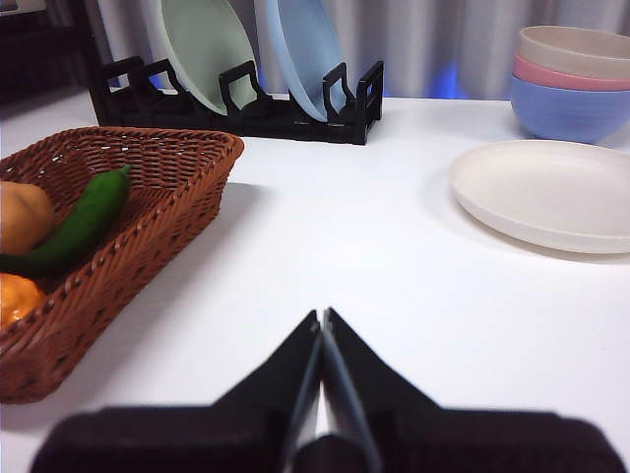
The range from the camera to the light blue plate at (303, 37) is 60.0 cm.
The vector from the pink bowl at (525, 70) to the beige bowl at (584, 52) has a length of 11.7 cm.
